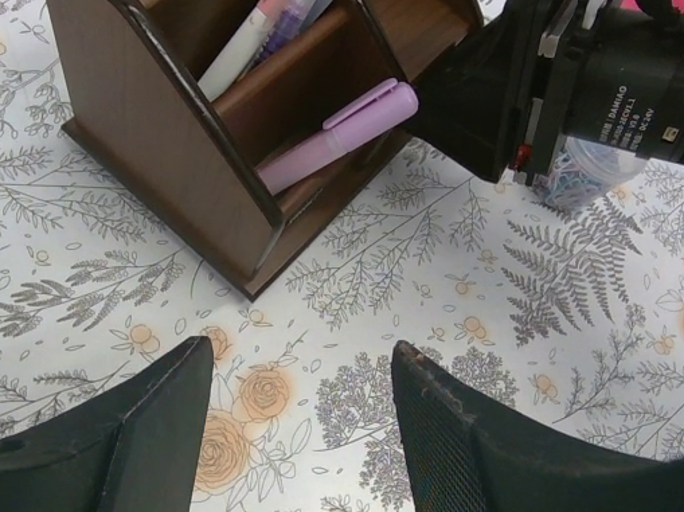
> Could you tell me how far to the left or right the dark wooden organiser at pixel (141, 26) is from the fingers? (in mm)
left 56
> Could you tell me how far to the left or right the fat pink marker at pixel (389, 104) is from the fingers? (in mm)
right 41
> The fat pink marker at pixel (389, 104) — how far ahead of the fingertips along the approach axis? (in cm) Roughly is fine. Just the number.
14
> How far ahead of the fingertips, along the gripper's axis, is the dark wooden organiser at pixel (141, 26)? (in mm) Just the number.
107
